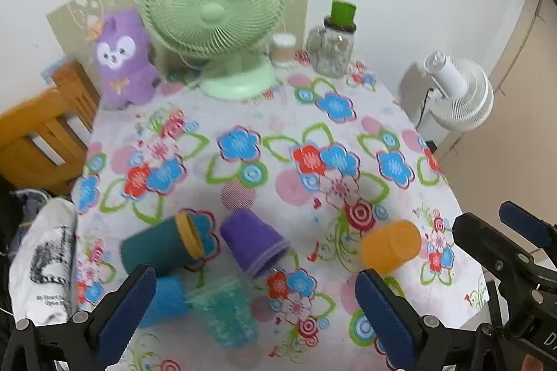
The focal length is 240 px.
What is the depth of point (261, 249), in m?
0.267
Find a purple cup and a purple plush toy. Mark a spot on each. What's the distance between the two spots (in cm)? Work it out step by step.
Purple cup: at (256, 245), depth ≈ 27.3 cm
Purple plush toy: at (129, 75), depth ≈ 41.2 cm
Difference across the image ≈ 41.3 cm
Depth difference = 41.2 - 27.3 = 13.9 cm
Distance = √(difference across the image² + depth difference²) = √(41.3² + 13.9²) = 43.6 cm
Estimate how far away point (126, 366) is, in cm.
25.6
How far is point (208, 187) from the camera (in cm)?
38.4
